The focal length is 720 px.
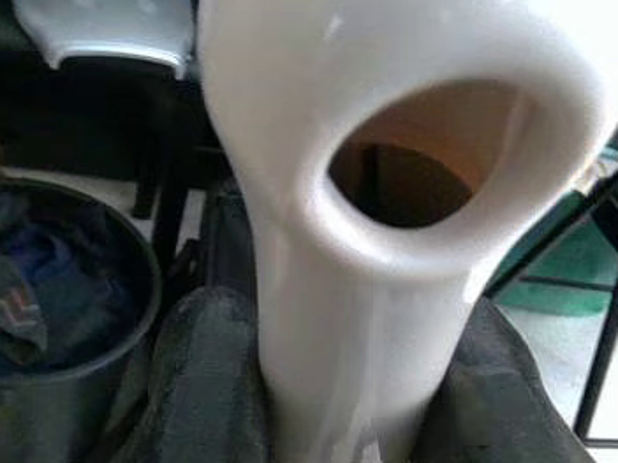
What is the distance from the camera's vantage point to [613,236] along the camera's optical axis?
93.5 cm

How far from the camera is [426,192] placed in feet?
0.212

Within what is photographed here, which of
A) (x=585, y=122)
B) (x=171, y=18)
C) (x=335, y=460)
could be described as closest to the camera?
(x=585, y=122)

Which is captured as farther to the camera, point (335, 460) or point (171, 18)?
point (171, 18)

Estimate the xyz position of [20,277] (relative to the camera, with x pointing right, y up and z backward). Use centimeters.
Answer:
(-28.0, -4.4, -68.3)

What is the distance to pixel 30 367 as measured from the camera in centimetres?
65.3

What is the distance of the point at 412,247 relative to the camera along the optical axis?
2.39 inches

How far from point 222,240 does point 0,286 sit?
0.990ft

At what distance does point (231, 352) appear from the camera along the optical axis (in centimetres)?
7.7

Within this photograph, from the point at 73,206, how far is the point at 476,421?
77.7 centimetres

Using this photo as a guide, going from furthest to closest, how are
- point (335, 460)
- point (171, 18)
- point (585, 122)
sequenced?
1. point (171, 18)
2. point (335, 460)
3. point (585, 122)

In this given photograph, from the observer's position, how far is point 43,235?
2.452 feet

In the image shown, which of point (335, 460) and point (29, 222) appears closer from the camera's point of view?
point (335, 460)

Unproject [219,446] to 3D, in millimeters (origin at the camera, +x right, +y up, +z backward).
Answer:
(-8, -19, -62)

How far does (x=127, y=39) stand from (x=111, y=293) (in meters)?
0.257

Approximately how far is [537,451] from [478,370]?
0.013 m

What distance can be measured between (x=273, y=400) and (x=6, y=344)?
63.9cm

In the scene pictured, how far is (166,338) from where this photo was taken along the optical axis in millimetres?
85

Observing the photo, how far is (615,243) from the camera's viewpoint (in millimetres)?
929

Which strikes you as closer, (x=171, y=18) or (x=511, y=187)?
(x=511, y=187)

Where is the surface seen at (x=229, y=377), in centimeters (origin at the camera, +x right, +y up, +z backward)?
(-0.8, -1.5, -7.2)

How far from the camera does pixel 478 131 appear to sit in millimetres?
62
